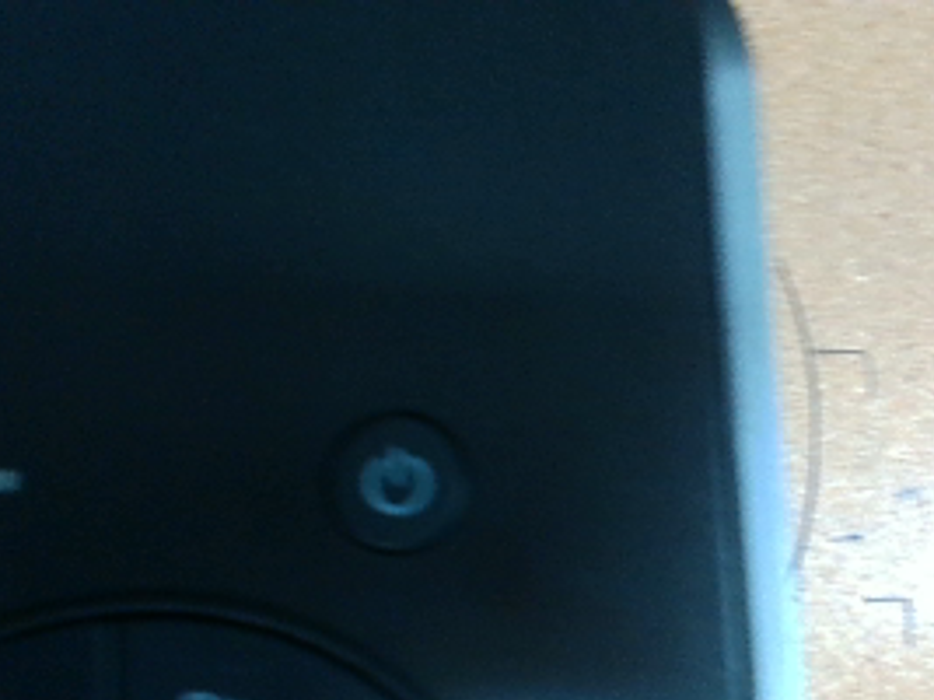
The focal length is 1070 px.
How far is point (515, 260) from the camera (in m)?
0.096
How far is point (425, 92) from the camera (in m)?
0.097
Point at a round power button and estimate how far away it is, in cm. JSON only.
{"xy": [397, 488], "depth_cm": 9.2}
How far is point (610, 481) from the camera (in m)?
0.096
